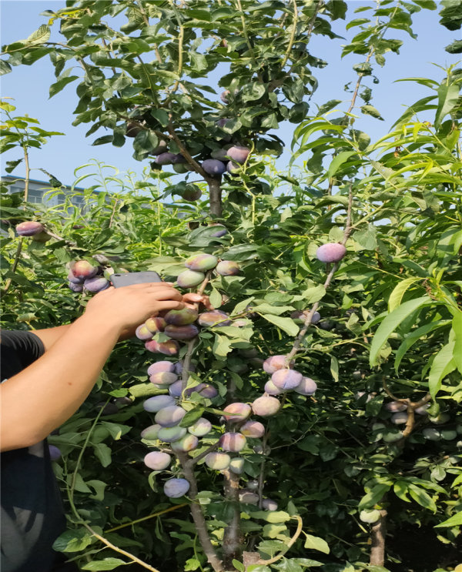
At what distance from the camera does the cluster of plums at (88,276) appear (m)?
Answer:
That's 1.774 m.
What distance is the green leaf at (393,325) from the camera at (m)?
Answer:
Roughly 1.353 m from the viewpoint.
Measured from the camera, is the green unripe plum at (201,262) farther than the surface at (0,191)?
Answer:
No.
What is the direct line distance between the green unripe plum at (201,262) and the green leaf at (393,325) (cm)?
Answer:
~39.5 cm
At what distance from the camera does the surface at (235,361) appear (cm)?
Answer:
It's roughly 173.3 cm from the lens.
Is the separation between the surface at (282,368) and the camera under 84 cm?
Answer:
No.
